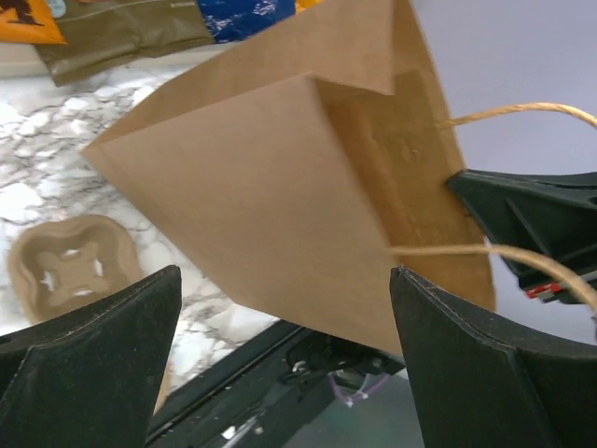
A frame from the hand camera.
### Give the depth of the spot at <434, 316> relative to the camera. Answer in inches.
3.9 inches, roughly.

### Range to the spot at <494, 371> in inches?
That's 2.7 inches.

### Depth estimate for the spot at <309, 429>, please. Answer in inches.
Roughly 21.2 inches from the viewpoint.

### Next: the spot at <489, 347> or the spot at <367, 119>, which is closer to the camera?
The spot at <489, 347> is nearer the lens.

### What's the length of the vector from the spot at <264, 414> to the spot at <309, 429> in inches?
That's roughly 3.4 inches.

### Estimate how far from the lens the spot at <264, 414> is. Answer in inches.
Approximately 19.6 inches.

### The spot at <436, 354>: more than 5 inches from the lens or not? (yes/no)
No.

